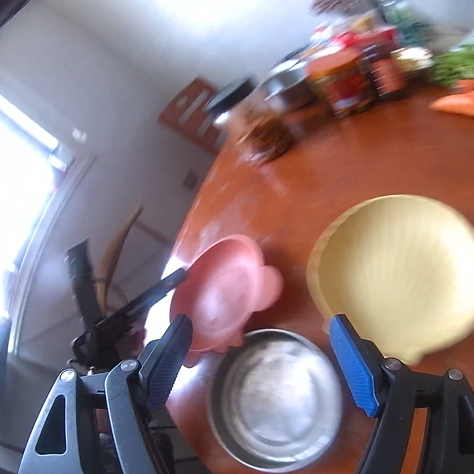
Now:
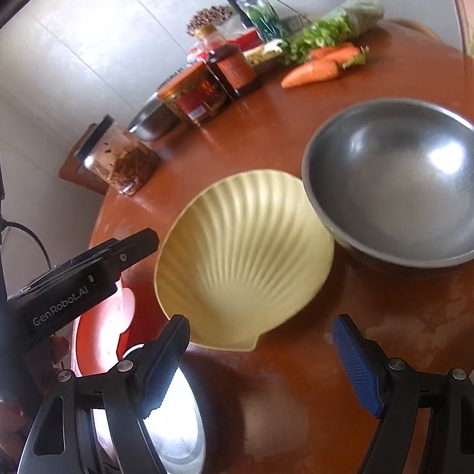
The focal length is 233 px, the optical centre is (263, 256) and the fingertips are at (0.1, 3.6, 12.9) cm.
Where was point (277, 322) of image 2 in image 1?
[431, 345]
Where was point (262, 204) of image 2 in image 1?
[432, 234]
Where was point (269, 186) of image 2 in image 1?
[441, 220]
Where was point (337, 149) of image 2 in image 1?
out of view
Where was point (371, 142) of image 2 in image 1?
out of view
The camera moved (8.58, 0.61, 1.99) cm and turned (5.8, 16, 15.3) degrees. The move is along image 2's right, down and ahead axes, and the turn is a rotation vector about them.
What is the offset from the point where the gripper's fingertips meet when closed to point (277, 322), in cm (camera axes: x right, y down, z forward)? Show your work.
Match in image 1: (431, 345)
Lens distortion: too large to triangulate
Depth: about 14.2 cm
Right of the camera = (x - centre x) * depth / focal length = (277 - 263) * 14.2 / 233 = 0.9 cm
Down from the camera = (y - centre y) * depth / focal length = (322 - 256) * 14.2 / 233 = 4.0 cm
From the fingertips = (right, down, depth) - fingertips = (0.9, 4.0, 14.2) - (0.1, 3.6, 12.9) = (0.8, 0.4, 1.3) cm
Between the fingers? maybe
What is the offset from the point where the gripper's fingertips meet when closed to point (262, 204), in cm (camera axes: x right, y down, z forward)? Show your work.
Match in image 1: (432, 234)
Lens distortion: too large to triangulate
Depth: about 18.4 cm
Right of the camera = (x - centre x) * depth / focal length = (262 - 263) * 18.4 / 233 = -0.1 cm
Down from the camera = (y - centre y) * depth / focal length = (204 - 256) * 18.4 / 233 = -4.1 cm
From the fingertips = (right, down, depth) - fingertips = (-0.1, -4.1, 18.4) - (0.1, 3.6, 12.9) = (-0.2, -7.7, 5.5) cm
Between the fingers? no
